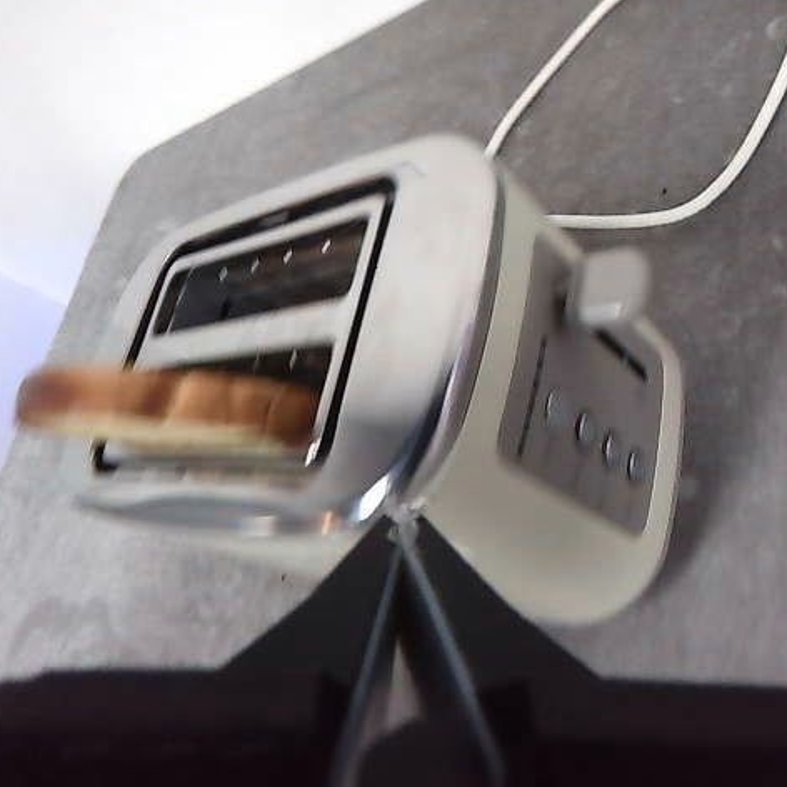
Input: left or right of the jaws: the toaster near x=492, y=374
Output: Right.
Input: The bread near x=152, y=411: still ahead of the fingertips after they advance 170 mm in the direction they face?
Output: No.
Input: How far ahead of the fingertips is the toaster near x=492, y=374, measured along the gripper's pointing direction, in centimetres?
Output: 10.8 cm.
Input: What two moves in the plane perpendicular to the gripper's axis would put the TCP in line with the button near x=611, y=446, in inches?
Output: Right 3.0 in; down 2.1 in.
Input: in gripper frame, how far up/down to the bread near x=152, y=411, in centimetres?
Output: Down 2.4 cm.
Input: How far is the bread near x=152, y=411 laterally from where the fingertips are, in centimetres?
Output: Left 8.5 cm.
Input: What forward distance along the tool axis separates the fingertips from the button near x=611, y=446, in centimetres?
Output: 14.6 cm.
